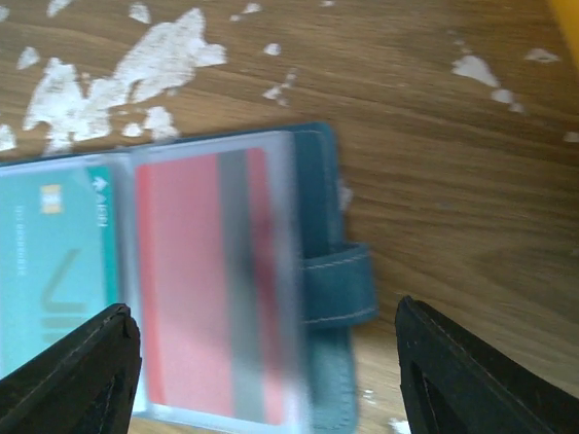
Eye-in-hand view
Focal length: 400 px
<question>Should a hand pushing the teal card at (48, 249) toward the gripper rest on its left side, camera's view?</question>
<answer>yes</answer>
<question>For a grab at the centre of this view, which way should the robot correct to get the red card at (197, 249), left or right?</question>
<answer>left</answer>
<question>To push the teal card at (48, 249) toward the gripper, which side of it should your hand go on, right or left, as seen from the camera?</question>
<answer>left</answer>
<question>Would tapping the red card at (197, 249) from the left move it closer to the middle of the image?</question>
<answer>yes</answer>
